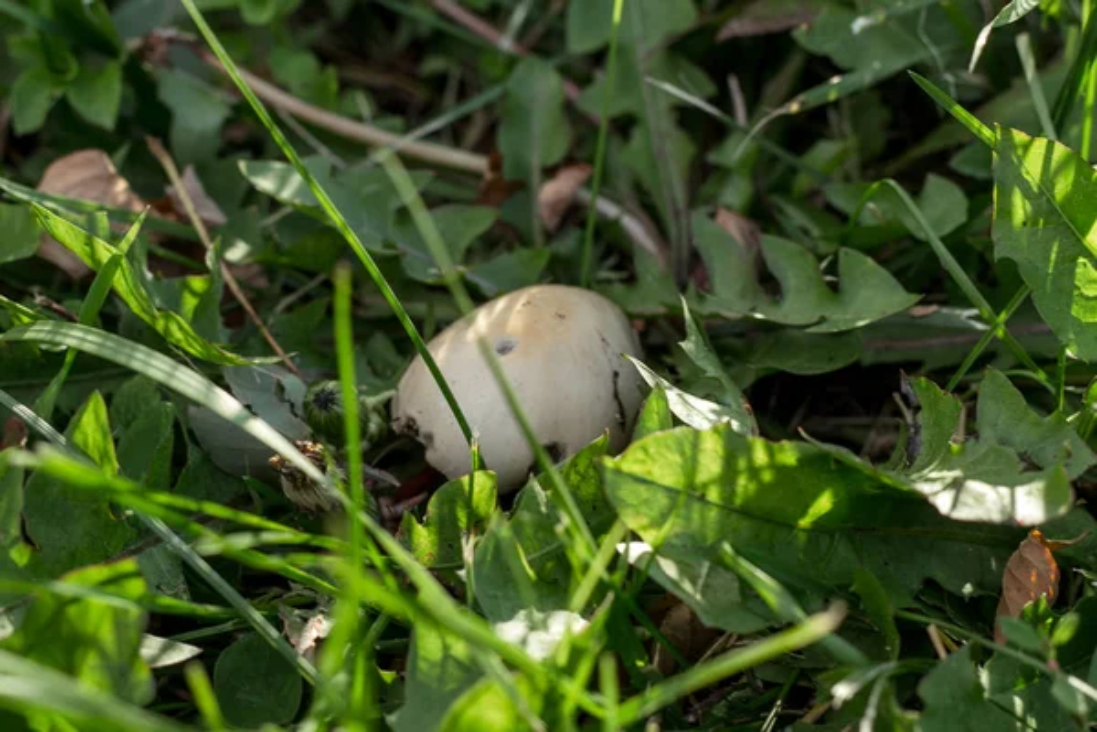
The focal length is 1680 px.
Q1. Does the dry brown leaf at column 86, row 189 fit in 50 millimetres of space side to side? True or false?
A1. true

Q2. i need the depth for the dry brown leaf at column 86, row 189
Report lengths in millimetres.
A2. 361 millimetres

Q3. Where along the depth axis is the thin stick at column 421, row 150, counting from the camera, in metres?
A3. 0.385 metres

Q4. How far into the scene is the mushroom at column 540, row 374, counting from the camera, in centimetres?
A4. 30.4 centimetres

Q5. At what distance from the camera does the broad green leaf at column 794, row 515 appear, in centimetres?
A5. 27.7 centimetres

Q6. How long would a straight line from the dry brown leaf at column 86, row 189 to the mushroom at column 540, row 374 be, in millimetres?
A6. 120 millimetres

